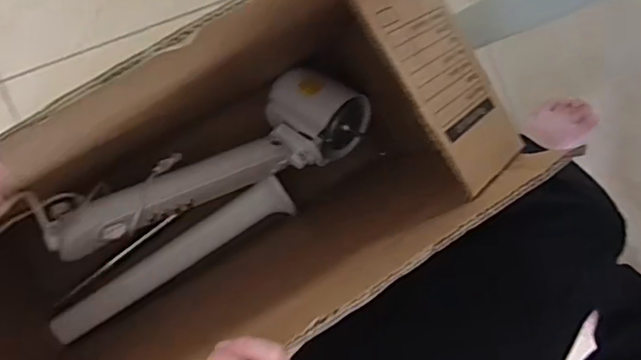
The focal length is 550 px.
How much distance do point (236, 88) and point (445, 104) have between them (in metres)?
0.481

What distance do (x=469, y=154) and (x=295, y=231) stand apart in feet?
1.338

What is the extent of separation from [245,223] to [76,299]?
0.906 ft

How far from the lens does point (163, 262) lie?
839 millimetres

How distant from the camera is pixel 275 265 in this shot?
72.4 cm

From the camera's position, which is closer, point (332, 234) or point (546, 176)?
point (546, 176)

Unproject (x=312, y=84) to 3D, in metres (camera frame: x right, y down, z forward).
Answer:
(-0.012, -0.143, 0.817)

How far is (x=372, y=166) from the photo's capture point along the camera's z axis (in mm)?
865

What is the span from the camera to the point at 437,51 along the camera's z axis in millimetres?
448

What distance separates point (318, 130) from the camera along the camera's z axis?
79.3 cm

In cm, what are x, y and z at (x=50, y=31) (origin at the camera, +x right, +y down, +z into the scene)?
(-44.4, -24.3, 89.4)

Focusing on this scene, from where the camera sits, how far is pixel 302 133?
804 mm

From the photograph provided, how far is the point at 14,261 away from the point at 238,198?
314mm

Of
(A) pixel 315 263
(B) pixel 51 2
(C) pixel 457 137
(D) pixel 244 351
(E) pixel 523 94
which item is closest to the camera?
(D) pixel 244 351

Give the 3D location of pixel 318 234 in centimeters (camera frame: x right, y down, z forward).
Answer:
(-0.2, 7.7, 76.8)

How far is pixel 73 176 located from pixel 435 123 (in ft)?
1.775

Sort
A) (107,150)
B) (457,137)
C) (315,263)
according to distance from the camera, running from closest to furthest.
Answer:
1. (457,137)
2. (315,263)
3. (107,150)

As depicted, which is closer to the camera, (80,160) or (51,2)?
(80,160)

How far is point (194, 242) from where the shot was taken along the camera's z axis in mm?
843

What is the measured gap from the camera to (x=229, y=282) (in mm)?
733

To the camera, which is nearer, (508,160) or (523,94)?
(508,160)

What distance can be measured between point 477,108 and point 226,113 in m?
0.481

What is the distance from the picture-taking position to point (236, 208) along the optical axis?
2.779 feet
